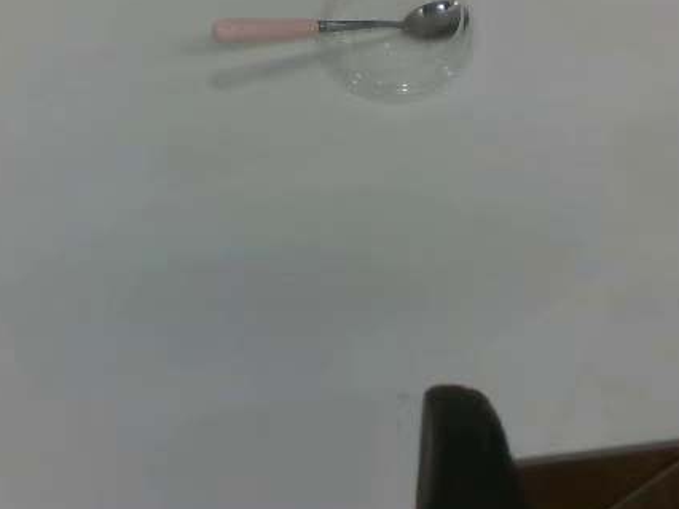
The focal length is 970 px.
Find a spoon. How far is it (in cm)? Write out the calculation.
Location: (434, 21)
Opposite edges: (218, 40), (467, 18)
Size in the image = sqrt((467 - 218)**2 + (40 - 18)**2) = 250 px
True size ~ 14.1 cm
Distance = focal length * true size / size in the image = 970 * 14.1 / 250 = 54.7 cm
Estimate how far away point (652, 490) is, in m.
1.15
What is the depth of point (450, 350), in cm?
47.2
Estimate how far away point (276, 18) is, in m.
0.57
